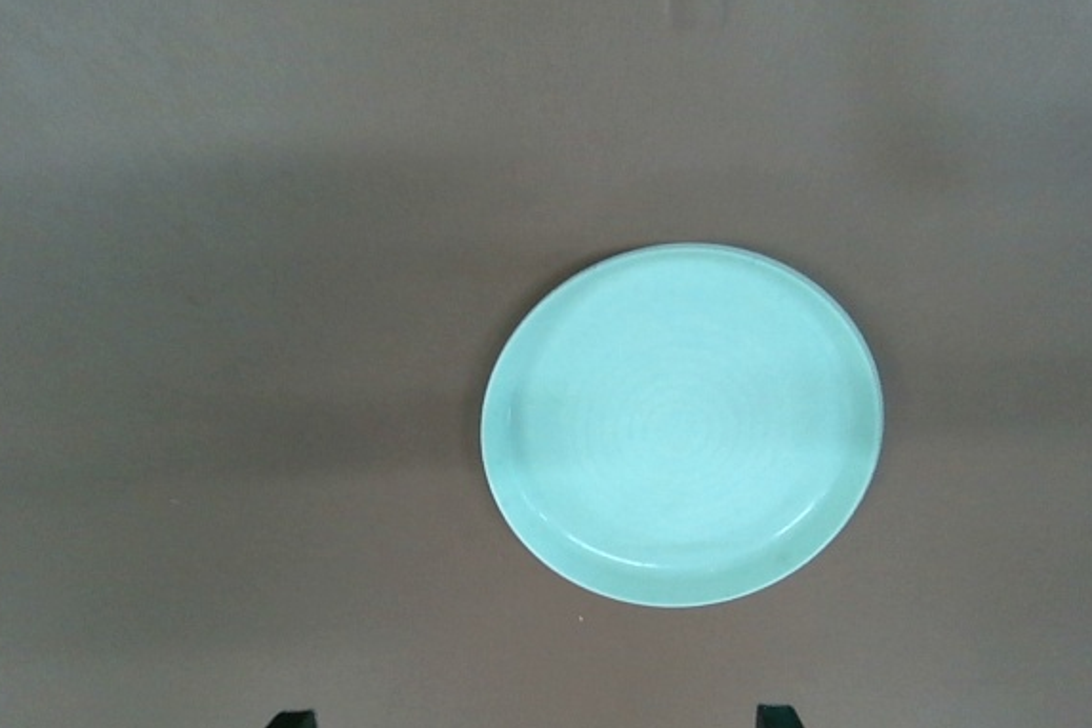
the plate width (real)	187mm.
